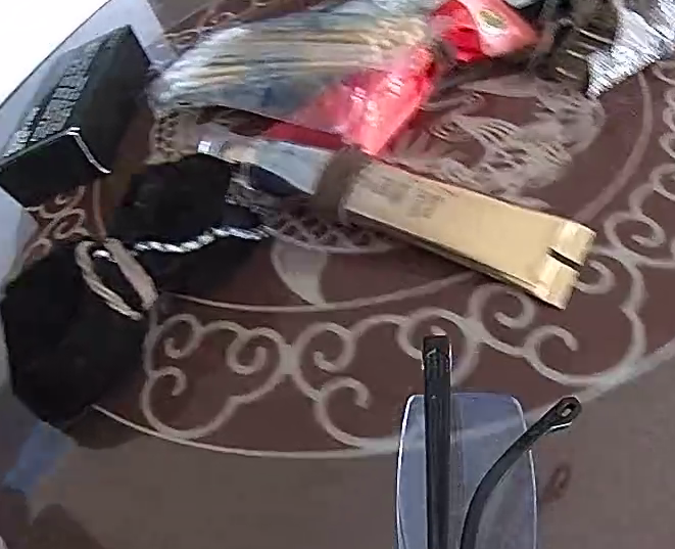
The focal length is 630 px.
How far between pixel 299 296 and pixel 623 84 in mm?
140

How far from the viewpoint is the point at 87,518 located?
0.558 feet

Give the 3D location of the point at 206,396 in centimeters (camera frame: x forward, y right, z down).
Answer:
(17.8, -3.8, 3.4)

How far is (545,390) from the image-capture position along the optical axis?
0.146 meters

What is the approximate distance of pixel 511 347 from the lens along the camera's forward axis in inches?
6.14

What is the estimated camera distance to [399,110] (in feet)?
0.684

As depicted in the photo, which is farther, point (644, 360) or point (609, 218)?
point (609, 218)

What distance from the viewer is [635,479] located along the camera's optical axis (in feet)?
0.409

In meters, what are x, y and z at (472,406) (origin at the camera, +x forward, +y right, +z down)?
(0.139, 0.031, 0.030)

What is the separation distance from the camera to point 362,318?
0.176m

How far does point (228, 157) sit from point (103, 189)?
10.4 centimetres

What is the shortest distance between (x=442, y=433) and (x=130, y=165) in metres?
0.211

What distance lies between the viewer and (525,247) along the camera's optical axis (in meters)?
0.163

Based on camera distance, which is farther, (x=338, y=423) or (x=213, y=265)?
(x=213, y=265)

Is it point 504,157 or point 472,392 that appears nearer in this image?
point 472,392

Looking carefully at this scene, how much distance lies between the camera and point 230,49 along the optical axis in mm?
238

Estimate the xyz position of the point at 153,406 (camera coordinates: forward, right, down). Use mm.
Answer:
(184, -56, 37)

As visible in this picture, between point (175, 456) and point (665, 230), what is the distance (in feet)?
0.504

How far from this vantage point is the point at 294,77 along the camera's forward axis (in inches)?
8.40

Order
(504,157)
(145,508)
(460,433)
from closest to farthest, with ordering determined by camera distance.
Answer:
(460,433) → (145,508) → (504,157)

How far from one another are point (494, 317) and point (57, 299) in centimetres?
13.9

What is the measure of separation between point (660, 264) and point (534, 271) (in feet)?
0.120

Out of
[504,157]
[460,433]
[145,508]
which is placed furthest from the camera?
[504,157]
